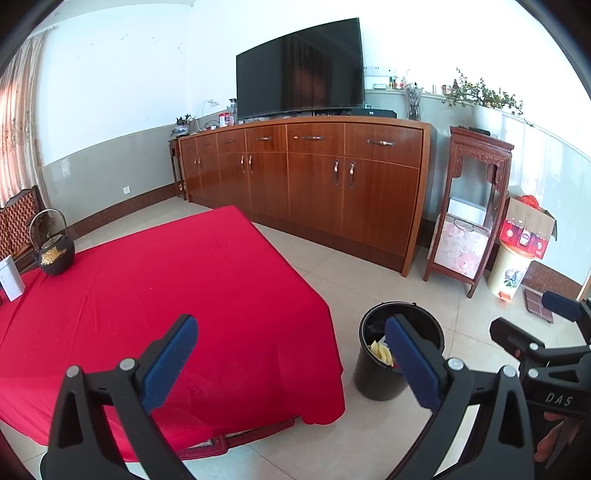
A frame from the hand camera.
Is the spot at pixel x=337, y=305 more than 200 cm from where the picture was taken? no
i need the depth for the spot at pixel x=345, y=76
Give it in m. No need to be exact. 1.03 m
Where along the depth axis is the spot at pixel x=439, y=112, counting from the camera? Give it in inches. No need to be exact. 35 in
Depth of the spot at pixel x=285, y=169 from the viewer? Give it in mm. 1309 mm
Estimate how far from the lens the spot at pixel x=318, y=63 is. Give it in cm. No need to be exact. 108 cm
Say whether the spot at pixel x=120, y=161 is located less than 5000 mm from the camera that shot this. yes
